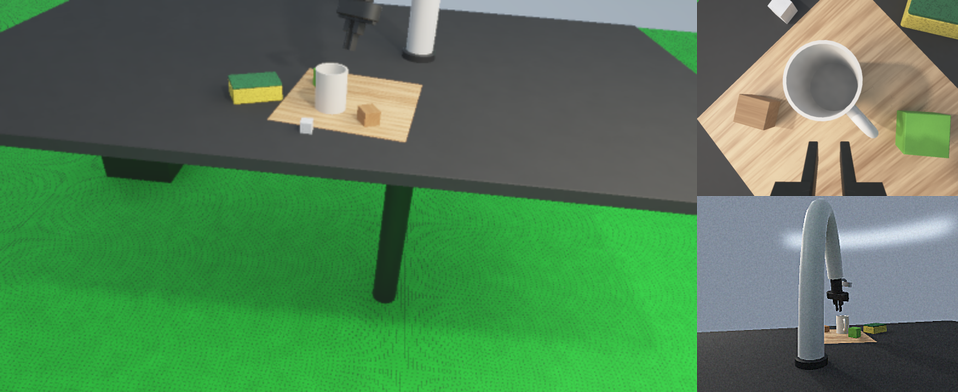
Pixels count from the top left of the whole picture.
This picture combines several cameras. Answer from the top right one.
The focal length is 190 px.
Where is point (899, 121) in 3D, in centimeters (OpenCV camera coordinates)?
(8.0, 2.6, 20.7)

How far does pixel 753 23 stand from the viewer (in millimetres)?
253

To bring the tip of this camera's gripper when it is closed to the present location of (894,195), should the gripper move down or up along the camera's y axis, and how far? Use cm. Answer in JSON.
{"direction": "down", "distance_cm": 8.3}

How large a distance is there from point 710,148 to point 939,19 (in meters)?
0.32

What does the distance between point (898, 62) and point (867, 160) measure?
0.408 ft

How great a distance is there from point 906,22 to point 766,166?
0.815ft

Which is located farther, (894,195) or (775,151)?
(775,151)

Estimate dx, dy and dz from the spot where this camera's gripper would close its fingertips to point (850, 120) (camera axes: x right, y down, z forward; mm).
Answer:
(28, -6, 112)

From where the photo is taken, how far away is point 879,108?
0.23 metres

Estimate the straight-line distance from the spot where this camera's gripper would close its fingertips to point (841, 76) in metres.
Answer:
0.13

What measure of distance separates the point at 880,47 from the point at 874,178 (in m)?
0.16

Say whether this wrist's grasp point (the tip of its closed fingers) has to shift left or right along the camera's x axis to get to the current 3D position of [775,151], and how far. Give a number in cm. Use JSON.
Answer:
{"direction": "left", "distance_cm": 7.0}

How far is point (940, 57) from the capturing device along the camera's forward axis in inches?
8.51

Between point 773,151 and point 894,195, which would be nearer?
point 894,195

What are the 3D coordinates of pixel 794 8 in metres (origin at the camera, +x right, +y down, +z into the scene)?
(-0.041, -0.113, 0.234)

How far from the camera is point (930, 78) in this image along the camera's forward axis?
0.22 metres

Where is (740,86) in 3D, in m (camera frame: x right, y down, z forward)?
(-0.119, -0.017, 0.255)

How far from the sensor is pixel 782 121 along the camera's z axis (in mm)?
245

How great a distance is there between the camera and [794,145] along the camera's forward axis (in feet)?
0.80

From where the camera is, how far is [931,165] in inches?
8.53

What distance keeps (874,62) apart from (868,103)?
51 millimetres

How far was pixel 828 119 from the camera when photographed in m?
0.15

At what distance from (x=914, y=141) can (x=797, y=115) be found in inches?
5.50

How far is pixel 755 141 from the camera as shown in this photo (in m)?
0.25
